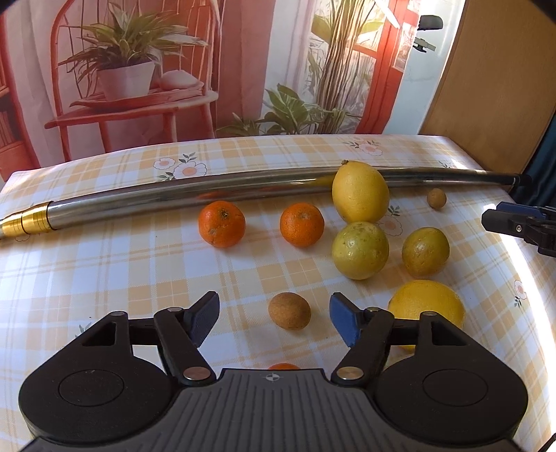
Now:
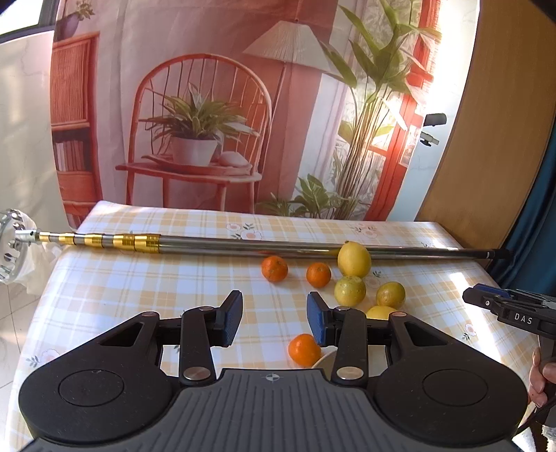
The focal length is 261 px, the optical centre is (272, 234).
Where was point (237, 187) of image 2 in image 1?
[189, 113]
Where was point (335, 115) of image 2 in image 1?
[305, 10]
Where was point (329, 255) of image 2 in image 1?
[317, 186]
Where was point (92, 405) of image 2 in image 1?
on the gripper
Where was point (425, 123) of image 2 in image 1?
[419, 24]
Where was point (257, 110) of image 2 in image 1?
[200, 14]
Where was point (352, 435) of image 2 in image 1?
on the gripper
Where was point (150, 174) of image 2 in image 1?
[83, 122]
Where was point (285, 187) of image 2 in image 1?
[251, 104]
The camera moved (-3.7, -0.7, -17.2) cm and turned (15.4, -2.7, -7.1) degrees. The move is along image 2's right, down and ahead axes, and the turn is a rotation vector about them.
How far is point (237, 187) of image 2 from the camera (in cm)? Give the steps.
Same point in image 1: (189, 113)
Lens distortion: too large to triangulate
Depth ≈ 79.5 cm
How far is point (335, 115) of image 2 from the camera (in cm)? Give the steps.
Same point in image 1: (305, 10)
Lens distortion: too large to triangulate
Depth ≈ 68.8 cm
